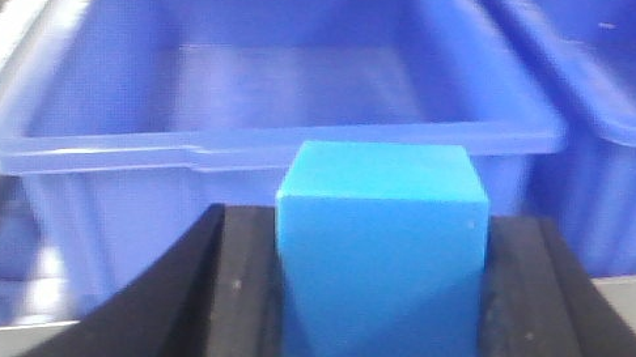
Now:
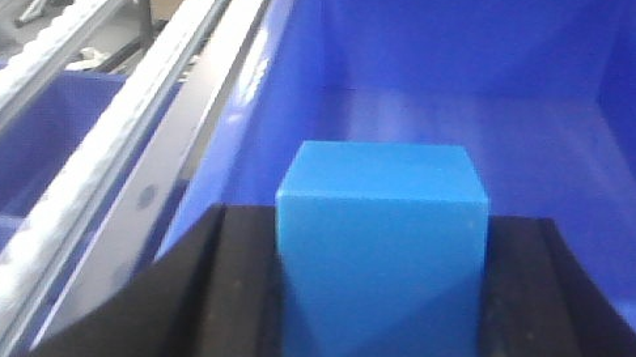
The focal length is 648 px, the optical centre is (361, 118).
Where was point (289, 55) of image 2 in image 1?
[111, 10]
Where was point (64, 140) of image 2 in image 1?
out of view
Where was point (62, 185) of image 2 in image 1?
out of view
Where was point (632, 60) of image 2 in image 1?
[409, 7]
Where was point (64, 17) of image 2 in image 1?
out of view
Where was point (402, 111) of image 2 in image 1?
[230, 64]
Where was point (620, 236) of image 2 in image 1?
hidden
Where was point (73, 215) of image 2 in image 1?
out of view
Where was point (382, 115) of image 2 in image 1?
[212, 68]
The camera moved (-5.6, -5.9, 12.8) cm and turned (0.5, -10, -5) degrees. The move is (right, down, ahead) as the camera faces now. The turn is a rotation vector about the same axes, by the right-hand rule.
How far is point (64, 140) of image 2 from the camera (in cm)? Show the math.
Same point in image 1: out of view, so can't triangulate
Depth by eye ≈ 107.8 cm
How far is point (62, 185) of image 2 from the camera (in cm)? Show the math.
Same point in image 1: out of view, so can't triangulate
Depth by eye ≈ 57.7 cm
